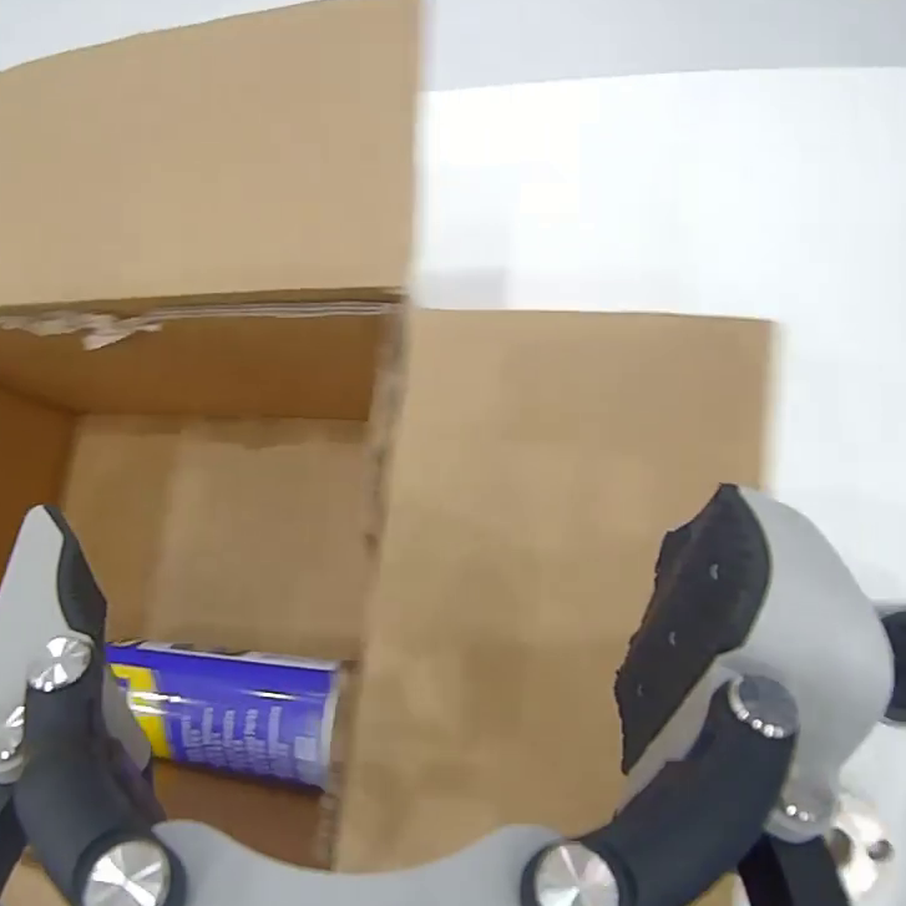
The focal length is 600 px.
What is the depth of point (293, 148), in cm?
23.9
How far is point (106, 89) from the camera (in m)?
0.266
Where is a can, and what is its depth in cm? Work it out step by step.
Pixel: (226, 717)
Edge pixels: (210, 770), (227, 654)
Size in pixels = sqrt((227 - 210)^2 + (770 - 654)^2) = 117 px
Real size ≈ 5.9 cm
Depth = focal length * real size / size in pixels = 600 * 5.9 / 117 = 30.3 cm
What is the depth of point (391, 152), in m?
0.227
